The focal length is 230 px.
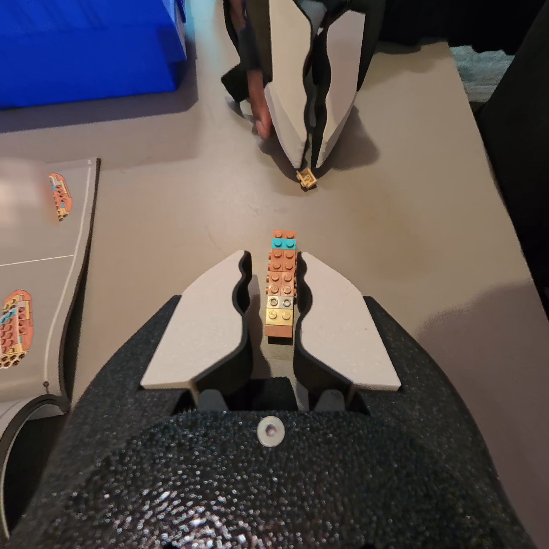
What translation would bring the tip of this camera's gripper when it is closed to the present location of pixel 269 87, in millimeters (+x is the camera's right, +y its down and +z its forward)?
(-3, -111, 8)

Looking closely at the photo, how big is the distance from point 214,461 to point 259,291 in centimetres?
11.8

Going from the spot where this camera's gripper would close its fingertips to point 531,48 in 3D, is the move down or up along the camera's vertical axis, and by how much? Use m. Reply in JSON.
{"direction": "up", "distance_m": 0.168}

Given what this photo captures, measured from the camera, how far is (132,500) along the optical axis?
40 mm

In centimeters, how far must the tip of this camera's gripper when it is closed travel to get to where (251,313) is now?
4.2

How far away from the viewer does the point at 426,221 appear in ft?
0.585

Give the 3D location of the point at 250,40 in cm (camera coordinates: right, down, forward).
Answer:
(-1.6, -15.2, 15.0)

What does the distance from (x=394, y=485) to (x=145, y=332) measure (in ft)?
0.246

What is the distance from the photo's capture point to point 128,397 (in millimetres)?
58

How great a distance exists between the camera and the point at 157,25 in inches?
7.05

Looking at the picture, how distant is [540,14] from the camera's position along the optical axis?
0.182 meters

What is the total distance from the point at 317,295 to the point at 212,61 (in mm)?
294

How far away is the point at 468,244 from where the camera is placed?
0.172m

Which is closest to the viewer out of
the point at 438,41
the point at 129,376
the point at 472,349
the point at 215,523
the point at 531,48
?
the point at 215,523

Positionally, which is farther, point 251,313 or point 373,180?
point 373,180

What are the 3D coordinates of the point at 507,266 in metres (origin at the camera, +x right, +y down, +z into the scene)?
(0.167, -0.006, 0.165)

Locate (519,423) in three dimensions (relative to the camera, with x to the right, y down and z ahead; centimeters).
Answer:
(14.0, 8.5, 13.2)

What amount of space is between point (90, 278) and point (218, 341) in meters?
0.144

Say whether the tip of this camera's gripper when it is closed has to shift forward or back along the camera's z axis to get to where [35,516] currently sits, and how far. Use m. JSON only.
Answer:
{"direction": "back", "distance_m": 0.102}

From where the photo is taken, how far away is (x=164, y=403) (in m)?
0.057

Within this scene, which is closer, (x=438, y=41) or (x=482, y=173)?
(x=482, y=173)

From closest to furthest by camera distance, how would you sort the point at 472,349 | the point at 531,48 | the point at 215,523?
the point at 215,523 < the point at 472,349 < the point at 531,48

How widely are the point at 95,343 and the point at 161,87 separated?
9.35 inches

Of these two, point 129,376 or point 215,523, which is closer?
point 215,523

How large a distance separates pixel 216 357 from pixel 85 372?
0.421 feet

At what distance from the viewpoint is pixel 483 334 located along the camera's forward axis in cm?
14.9

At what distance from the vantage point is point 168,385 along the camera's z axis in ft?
0.201
